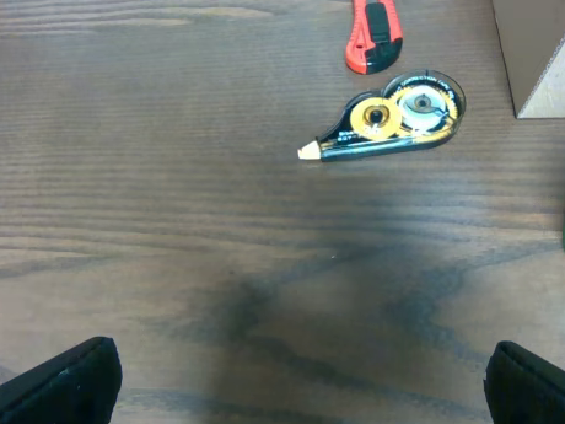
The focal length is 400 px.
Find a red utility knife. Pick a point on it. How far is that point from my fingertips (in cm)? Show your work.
Where the fingertips would meet: pixel (294, 361), depth ≈ 9.5 cm
Red utility knife: pixel (375, 43), depth ≈ 26.5 cm
Ahead = object depth - fingertip depth = 26.5 - 9.5 = 17.0 cm
Right of the fingertips ≈ 5.2 cm
Down from the fingertips ≈ -15.1 cm
Straight-line distance = √(ahead² + right² + down²) = √(17.0² + 5.2² + (-15.1)²) = 23.3 cm
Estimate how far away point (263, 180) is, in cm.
25.4
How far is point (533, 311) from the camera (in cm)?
19.7
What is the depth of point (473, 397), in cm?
18.3
